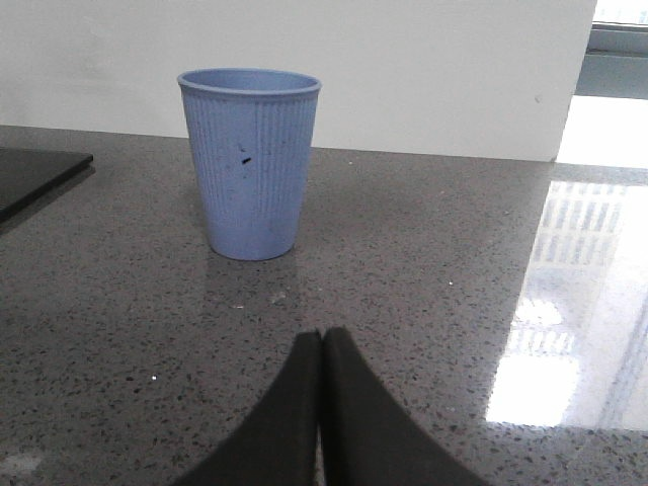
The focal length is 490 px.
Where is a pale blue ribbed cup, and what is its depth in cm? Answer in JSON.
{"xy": [250, 116], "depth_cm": 26.2}
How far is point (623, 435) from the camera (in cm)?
20.4
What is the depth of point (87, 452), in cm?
18.1
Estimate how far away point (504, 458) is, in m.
0.191
